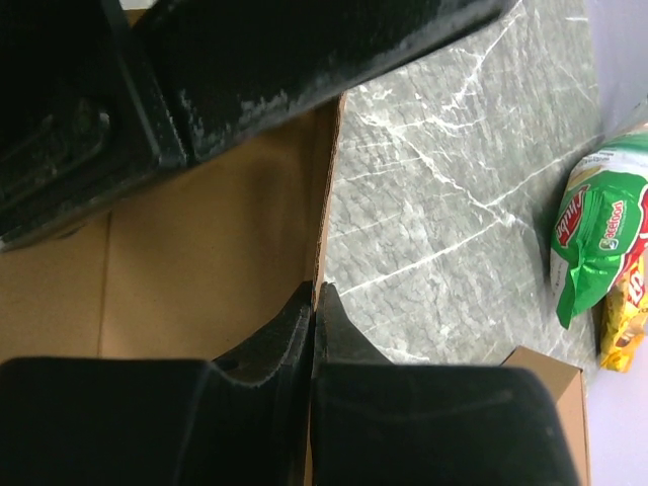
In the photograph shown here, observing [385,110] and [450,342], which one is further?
[450,342]

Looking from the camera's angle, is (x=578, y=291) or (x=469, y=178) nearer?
(x=469, y=178)

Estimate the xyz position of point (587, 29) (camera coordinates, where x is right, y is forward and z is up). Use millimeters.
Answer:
(310, 476, 255)

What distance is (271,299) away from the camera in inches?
6.63

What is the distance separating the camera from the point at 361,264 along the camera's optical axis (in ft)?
0.901

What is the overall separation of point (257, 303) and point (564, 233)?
359 mm

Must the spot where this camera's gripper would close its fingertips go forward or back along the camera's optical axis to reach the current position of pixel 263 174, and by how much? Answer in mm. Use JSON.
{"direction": "forward", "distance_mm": 20}

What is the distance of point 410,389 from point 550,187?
486 millimetres

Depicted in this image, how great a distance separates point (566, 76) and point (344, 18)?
1.670ft

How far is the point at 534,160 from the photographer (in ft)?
1.372

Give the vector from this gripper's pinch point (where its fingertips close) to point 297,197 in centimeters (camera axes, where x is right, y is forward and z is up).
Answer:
(-0.9, 1.6, 3.6)

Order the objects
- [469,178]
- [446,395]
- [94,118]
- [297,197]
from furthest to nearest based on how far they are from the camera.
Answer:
[469,178]
[297,197]
[94,118]
[446,395]

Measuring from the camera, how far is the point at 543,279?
0.456m

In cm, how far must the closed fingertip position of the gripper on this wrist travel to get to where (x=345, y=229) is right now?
11.7

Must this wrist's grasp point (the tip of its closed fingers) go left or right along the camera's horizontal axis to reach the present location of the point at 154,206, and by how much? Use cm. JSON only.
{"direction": "left", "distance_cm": 7.3}

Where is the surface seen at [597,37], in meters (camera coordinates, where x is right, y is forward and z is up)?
(0.335, 0.496, 0.255)

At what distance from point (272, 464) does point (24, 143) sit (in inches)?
2.61

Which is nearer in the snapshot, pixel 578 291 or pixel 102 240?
pixel 102 240

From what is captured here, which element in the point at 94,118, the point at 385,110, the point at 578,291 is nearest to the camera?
the point at 94,118

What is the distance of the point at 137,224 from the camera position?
0.176 metres

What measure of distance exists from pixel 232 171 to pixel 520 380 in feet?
0.511

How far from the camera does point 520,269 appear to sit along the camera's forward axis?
16.53 inches

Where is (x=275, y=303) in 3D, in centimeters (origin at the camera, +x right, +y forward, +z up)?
(-2.3, 16.8, -2.6)

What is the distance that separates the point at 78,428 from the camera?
1.20 inches

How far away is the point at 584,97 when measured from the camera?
19.25 inches

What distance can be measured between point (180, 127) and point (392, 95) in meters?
0.243

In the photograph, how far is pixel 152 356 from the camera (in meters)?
0.177
